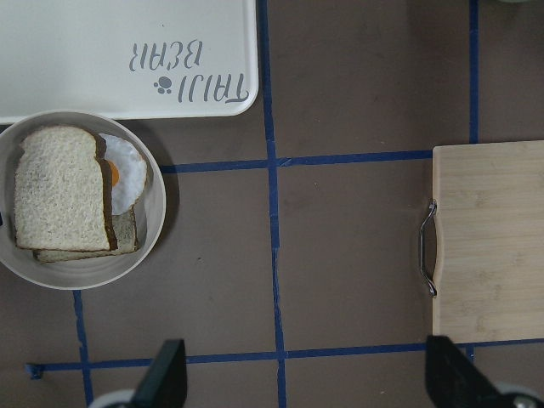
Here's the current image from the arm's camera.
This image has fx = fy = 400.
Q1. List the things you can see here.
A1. Bowl, bread slices, fried egg, white tray, wooden board with handle, blue tape, gripper fingers

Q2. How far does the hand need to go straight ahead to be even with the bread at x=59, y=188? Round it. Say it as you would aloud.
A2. Eleven inches.

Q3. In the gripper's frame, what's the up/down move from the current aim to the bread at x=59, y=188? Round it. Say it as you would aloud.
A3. Two inches up.

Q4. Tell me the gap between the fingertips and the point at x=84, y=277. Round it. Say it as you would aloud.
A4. Fifteen inches.

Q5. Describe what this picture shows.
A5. A bowl holding bread slices and a fried egg sits near a white tray and a wooden board with a metal handle, on a brown surface marked with blue tape lines.

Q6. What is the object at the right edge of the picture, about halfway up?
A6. A wooden board with a metal handle

